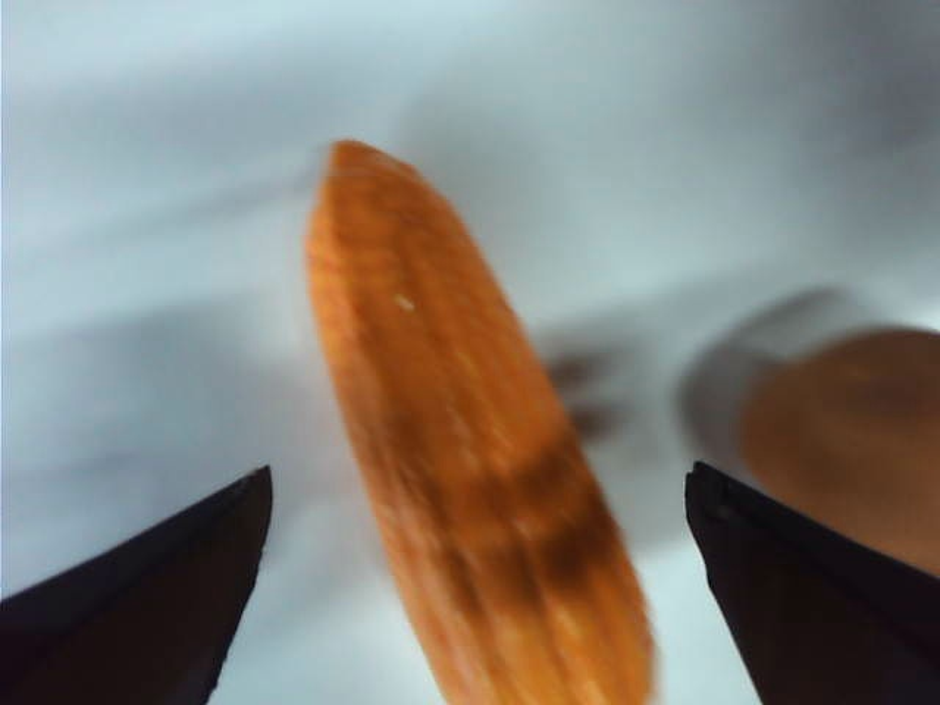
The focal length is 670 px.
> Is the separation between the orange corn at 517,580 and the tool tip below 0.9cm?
No.
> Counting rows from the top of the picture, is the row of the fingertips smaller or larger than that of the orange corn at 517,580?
Smaller.
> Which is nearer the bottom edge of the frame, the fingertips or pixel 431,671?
Pixel 431,671.
